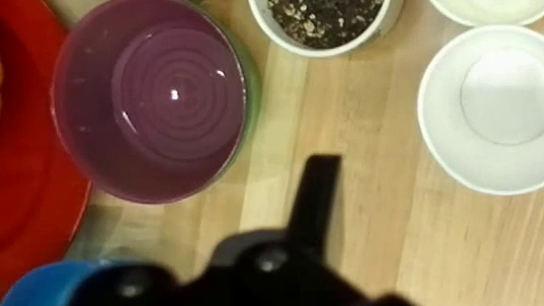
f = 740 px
Operator: Which one is more distant from the lens: the spot at pixel 60,199 or the spot at pixel 352,60?
Robot: the spot at pixel 60,199
Operator: Need the farther of the spot at pixel 354,130 and the spot at pixel 136,298 from the camera.
Robot: the spot at pixel 354,130
Operator: Compute the depth of the spot at pixel 219,91 in camera coordinates.
Robot: 46 cm
Operator: Report the depth value at the spot at pixel 370,119.
Robot: 44 cm
Operator: Checking: how far is the spot at pixel 87,89 from my camera right now?
Robot: 47 cm
